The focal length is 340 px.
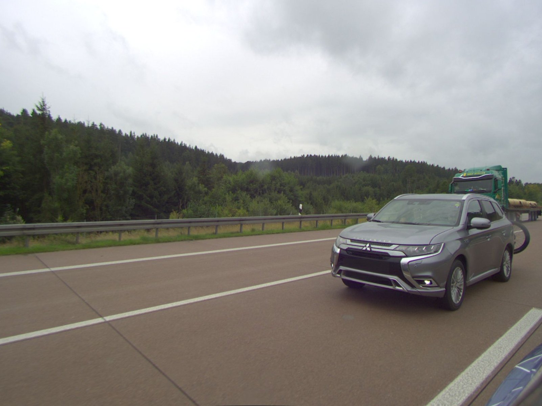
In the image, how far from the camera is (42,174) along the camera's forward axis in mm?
35644

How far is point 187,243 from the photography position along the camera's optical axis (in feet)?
36.5

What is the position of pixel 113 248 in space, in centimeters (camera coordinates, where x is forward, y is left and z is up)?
(996, 476, -133)

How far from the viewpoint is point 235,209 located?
33940mm

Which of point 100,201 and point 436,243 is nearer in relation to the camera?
point 436,243

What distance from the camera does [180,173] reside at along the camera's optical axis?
185 feet

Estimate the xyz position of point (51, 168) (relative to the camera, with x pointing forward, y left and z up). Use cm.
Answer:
(3384, 2278, 344)

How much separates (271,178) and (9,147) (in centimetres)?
3132

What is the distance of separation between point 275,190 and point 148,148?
79.6 feet

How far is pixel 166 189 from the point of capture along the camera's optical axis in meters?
51.8

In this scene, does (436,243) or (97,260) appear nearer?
(436,243)

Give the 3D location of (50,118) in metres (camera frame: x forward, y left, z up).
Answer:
(36.67, 24.83, 9.13)

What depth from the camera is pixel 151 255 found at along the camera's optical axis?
861 cm

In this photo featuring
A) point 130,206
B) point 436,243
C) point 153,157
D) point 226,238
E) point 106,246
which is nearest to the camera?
point 436,243

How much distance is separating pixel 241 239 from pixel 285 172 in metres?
32.8

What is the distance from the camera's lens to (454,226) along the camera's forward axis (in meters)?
5.13

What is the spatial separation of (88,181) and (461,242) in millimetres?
45939

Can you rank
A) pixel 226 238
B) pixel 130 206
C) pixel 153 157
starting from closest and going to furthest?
pixel 226 238 → pixel 130 206 → pixel 153 157

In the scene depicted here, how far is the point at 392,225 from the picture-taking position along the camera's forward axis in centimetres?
538

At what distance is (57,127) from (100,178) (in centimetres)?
768

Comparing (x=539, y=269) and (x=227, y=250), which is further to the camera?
(x=227, y=250)

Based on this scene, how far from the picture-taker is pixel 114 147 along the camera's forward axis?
157ft

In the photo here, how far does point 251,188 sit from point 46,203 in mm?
21395
